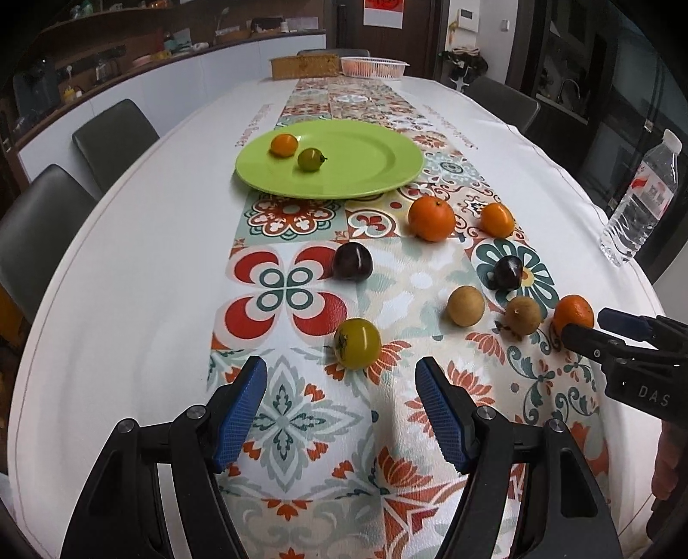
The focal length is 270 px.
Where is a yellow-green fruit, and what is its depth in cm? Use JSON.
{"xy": [357, 342], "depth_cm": 13.7}
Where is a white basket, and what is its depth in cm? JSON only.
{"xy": [374, 68], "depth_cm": 70.2}
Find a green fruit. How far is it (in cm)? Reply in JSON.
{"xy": [310, 158], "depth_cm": 25.3}
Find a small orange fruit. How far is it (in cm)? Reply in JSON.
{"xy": [283, 145], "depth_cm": 27.6}
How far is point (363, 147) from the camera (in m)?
0.308
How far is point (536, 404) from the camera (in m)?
0.131
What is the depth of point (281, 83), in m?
0.691
